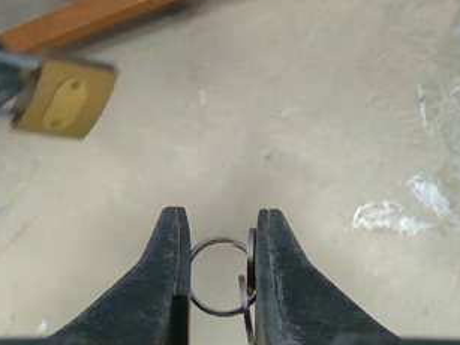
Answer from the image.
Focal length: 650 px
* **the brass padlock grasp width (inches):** 1.2
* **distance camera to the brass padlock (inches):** 9.7
